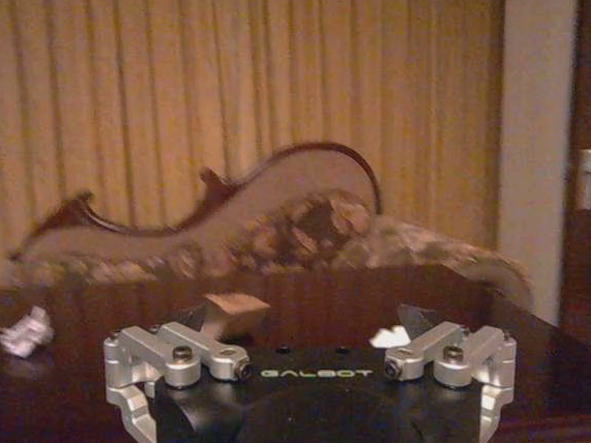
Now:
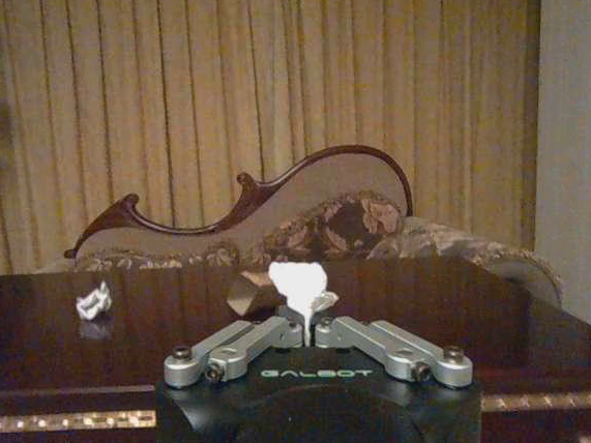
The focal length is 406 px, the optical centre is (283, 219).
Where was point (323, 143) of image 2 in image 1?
[290, 139]
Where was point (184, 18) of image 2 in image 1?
[143, 3]
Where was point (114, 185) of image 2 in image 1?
[66, 181]
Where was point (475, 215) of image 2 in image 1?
[440, 213]
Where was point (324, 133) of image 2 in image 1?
[291, 128]
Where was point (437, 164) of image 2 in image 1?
[403, 161]
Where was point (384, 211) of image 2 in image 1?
[354, 211]
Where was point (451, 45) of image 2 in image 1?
[418, 42]
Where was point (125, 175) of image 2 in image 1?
[78, 170]
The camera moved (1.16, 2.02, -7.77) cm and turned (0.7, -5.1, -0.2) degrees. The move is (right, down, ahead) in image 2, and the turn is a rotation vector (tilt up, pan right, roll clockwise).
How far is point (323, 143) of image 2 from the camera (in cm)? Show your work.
Same point in image 1: (290, 139)
Lens distortion: small
Without the rotation = (290, 139) rotated by (-0.7, 5.1, 0.2) degrees = (327, 144)
Parallax in x = 327 - 323 = 4 px, too small to triangulate
Depth ≈ 244.6 cm
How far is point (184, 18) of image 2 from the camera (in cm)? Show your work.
Same point in image 1: (143, 3)
Lens distortion: small
Without the rotation = (143, 3) rotated by (-0.7, 5.1, 0.2) degrees = (184, 14)
Parallax in y = 14 - 18 = -4 px, too small to triangulate
Depth ≈ 235.7 cm
